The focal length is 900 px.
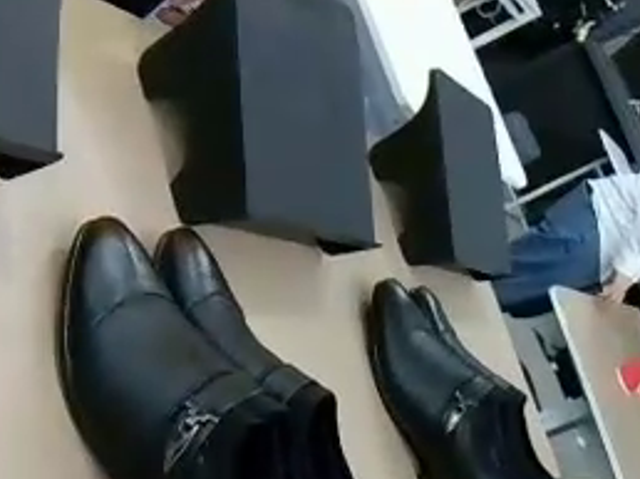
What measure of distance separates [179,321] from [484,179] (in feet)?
2.31

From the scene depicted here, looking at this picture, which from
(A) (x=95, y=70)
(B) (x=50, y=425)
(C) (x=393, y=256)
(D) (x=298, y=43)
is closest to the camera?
(B) (x=50, y=425)

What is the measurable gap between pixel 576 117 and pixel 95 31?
4250 millimetres

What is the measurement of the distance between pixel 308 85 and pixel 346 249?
179mm

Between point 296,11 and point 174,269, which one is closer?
point 174,269

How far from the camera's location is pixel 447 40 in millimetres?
1755

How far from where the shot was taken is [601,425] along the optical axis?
1.96 meters

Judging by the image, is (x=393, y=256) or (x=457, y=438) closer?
(x=457, y=438)

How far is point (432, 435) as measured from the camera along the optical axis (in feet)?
2.75

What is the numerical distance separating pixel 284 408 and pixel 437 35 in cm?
129.6

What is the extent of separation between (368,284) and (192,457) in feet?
1.60

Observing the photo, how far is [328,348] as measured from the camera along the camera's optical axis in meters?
0.81

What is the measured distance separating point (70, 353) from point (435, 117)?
65.6 cm

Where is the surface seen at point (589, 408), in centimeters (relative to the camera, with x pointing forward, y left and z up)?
(201.1, -62.7, -39.1)

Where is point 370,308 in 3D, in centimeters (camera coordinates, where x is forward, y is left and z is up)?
(90.7, -5.1, -7.0)

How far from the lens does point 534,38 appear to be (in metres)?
4.79

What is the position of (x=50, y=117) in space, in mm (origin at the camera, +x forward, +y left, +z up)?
(507, 157, 72)

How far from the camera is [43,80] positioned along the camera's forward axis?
508 millimetres

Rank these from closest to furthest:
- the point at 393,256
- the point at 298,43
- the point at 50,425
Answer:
1. the point at 50,425
2. the point at 298,43
3. the point at 393,256

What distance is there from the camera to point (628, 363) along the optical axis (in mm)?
2387

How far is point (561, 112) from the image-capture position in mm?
4695

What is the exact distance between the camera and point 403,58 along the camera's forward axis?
1.44 m

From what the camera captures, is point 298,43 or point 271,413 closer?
point 271,413
